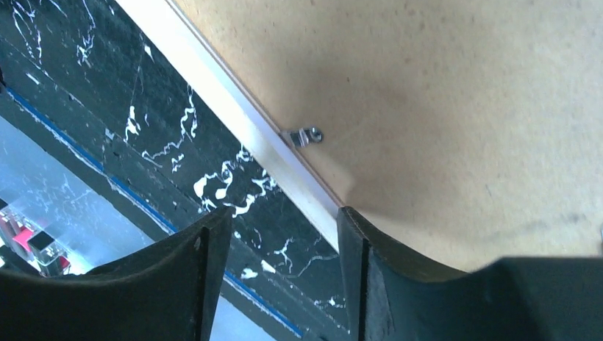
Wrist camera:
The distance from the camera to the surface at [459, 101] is 0.106 m.
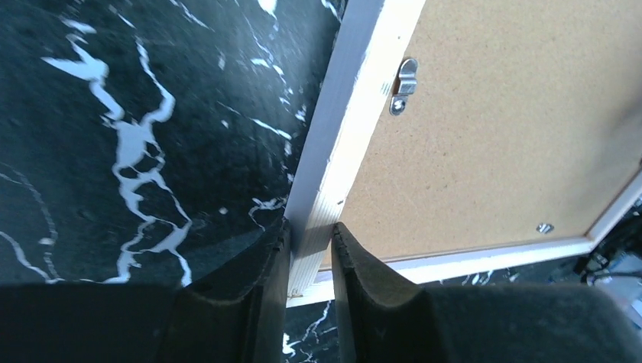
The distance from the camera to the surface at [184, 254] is 0.142 m.
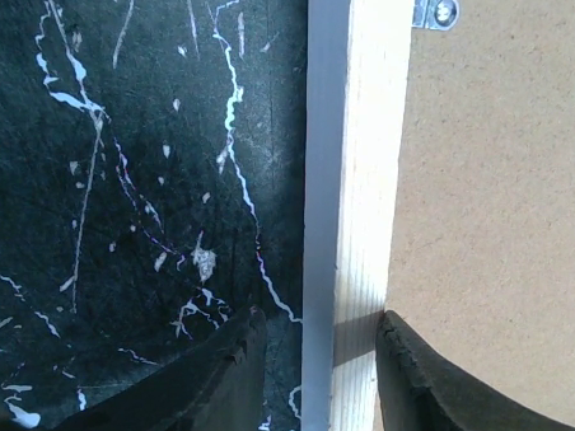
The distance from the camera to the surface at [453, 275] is 0.170 m.
